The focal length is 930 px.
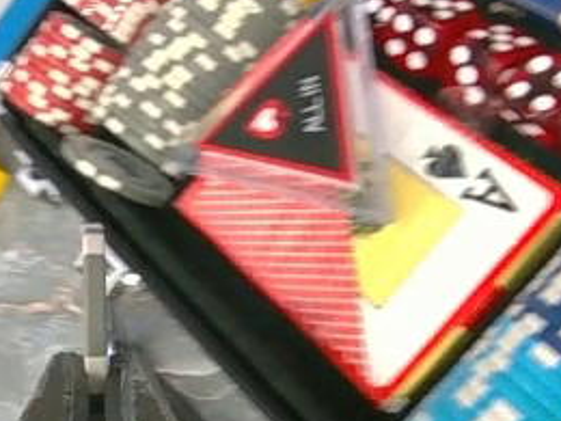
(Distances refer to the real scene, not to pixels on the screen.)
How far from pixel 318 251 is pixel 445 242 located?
33mm

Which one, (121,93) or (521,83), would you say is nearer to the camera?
(521,83)

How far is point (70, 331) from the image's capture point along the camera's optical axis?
0.319 metres

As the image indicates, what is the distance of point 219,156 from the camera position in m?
0.264

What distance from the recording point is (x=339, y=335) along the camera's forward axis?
0.782ft

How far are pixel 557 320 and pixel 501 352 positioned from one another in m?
0.013

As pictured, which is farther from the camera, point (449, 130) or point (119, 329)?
point (119, 329)

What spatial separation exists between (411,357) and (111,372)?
114 millimetres

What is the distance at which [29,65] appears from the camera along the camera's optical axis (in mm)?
304

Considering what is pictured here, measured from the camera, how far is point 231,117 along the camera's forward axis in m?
0.266

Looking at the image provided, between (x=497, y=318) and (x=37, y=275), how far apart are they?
17.7 cm

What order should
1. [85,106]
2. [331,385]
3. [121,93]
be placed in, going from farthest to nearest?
[85,106]
[121,93]
[331,385]

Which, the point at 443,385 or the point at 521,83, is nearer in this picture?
the point at 443,385

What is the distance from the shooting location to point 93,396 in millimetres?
119

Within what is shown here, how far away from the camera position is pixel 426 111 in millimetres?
249

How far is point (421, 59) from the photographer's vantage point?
259 millimetres

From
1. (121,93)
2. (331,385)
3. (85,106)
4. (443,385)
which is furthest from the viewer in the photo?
(85,106)

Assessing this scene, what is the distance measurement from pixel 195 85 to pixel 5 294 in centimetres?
12.3

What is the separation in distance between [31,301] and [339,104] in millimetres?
147

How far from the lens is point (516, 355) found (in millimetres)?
198

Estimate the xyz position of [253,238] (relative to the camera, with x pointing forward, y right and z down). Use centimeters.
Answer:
(26.0, -0.8, 0.8)

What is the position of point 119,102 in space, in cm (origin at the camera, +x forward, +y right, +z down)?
(27.7, -4.8, -3.2)

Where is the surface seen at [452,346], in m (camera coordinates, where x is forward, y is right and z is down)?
(0.226, 0.039, 0.032)
